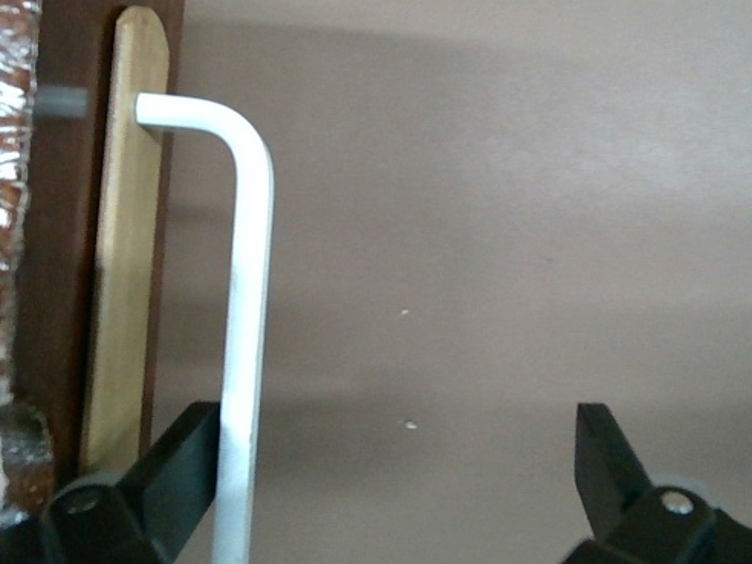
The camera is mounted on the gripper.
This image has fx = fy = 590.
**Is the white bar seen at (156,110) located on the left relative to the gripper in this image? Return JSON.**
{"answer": true}

